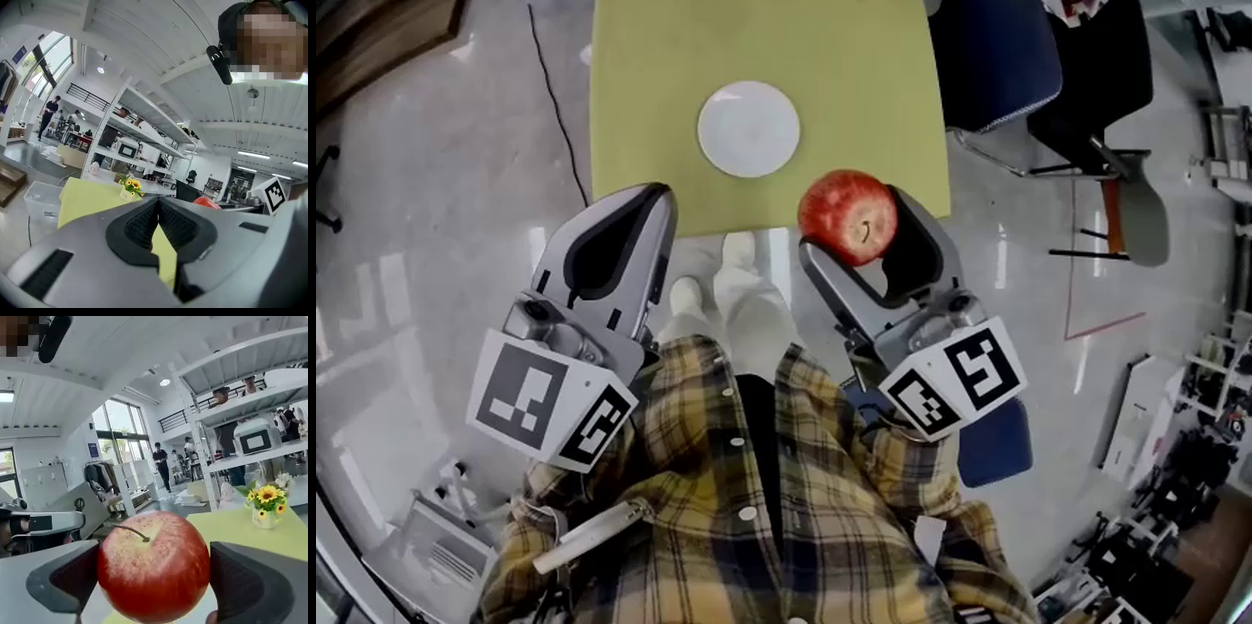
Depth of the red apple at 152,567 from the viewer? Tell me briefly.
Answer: It's 6 cm away.
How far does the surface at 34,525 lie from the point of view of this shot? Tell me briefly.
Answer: 14 cm, roughly.
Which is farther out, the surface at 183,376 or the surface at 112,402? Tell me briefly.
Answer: The surface at 112,402.
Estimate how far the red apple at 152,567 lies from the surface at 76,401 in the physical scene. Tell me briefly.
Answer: It's about 329 cm.
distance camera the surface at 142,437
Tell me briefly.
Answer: Around 640 cm.
